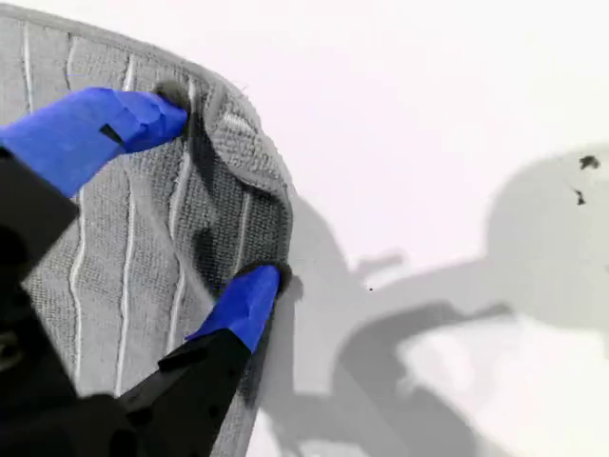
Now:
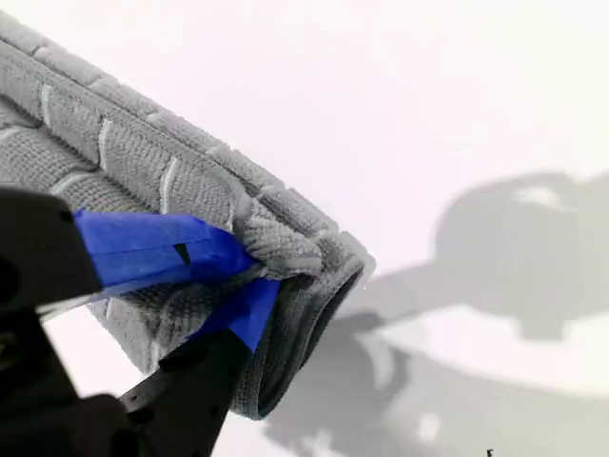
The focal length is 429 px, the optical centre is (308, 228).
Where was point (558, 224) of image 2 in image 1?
out of view
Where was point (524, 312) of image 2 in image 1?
out of view
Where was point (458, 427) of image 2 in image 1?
out of view
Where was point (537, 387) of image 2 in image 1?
out of view
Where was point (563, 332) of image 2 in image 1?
out of view
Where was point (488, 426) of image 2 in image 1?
out of view
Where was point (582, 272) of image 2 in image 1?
out of view
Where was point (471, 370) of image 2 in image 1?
out of view
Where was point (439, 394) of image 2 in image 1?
out of view
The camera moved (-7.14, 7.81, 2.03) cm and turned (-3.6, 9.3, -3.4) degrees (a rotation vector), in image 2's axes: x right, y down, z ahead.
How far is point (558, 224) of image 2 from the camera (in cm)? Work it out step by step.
Match in image 1: out of view, so can't triangulate
Depth ≈ 14.6 cm
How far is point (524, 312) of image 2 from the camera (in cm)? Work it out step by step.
Match in image 1: out of view, so can't triangulate
Depth ≈ 15.5 cm
